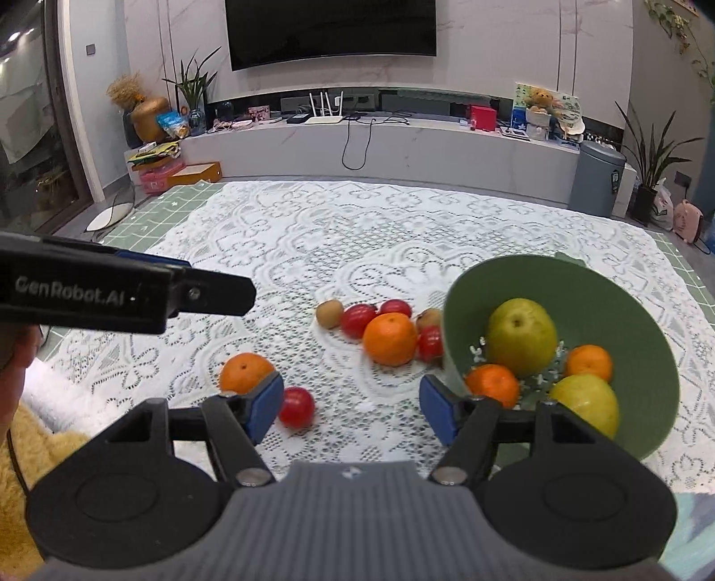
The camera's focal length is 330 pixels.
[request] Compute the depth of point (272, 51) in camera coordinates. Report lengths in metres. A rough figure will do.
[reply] 1.5
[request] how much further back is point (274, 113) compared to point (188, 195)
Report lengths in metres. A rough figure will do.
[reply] 1.2
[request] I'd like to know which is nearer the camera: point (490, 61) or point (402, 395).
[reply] point (402, 395)
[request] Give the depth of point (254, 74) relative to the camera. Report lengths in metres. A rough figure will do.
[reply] 1.7
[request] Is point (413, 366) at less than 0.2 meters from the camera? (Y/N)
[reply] N
